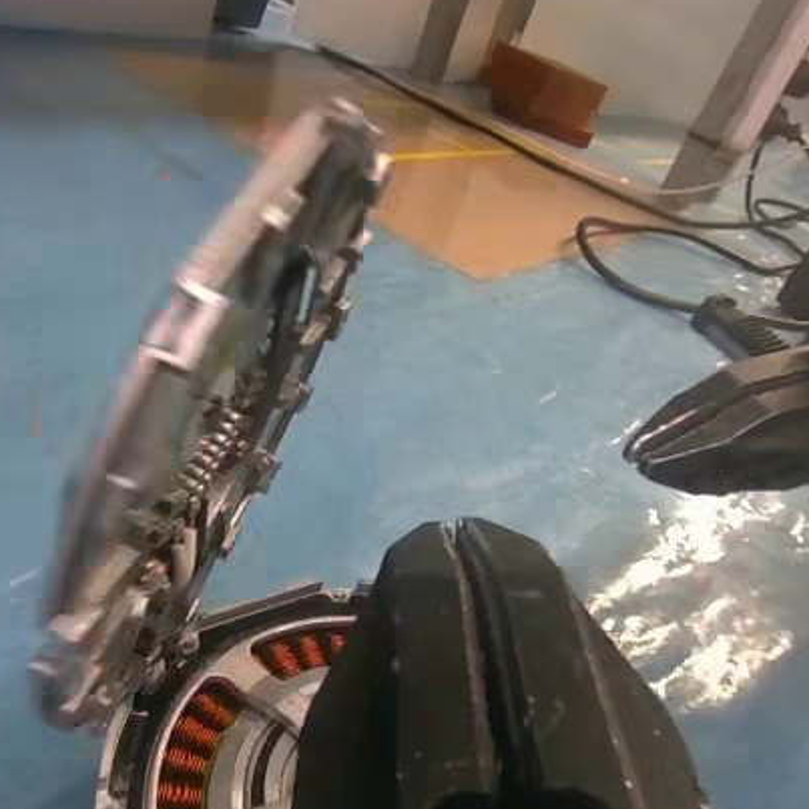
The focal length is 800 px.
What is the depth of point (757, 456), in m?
0.189
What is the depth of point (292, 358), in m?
0.122
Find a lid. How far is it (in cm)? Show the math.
Location: (143, 575)
Edges: (58, 724), (344, 102)
Apparent size = √((344 − 58)² + (724 − 102)²) = 685 px
Real size ≈ 8.4 cm
Depth = focal length × real size ÷ apparent size = 800 × 8.4 ÷ 685 = 9.8 cm
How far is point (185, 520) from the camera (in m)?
0.108
